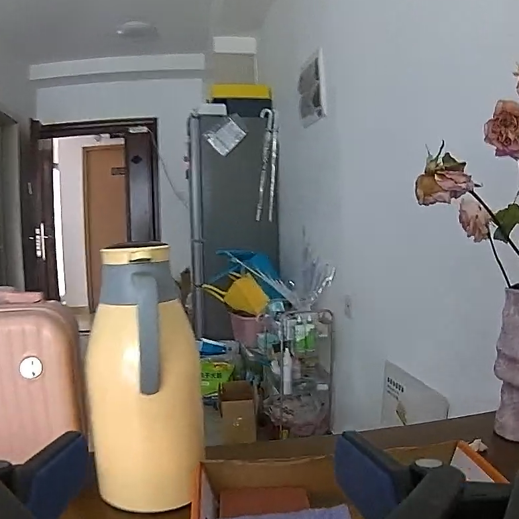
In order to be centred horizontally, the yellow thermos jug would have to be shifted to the right.
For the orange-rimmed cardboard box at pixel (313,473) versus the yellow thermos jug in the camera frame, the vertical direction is down.
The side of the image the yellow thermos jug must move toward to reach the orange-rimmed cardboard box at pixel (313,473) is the right.
